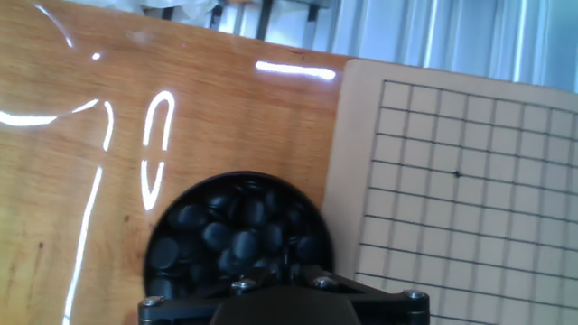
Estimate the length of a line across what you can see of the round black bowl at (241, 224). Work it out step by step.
Real size ≈ 11.7 cm
Edges: (148, 245), (319, 214)
Size in pixels = √((319 - 148)² + (245 - 214)²) = 174 px
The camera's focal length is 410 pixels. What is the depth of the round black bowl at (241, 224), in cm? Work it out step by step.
Distance = focal length · real size / size in pixels = 410 · 11.7 / 174 = 27.6 cm
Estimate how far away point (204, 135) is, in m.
0.327
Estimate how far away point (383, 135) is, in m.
0.336
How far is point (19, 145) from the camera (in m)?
0.317
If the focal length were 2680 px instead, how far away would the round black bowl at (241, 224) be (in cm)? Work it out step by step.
Distance = focal length · real size / size in pixels = 2680 · 11.7 / 174 = 180.2 cm
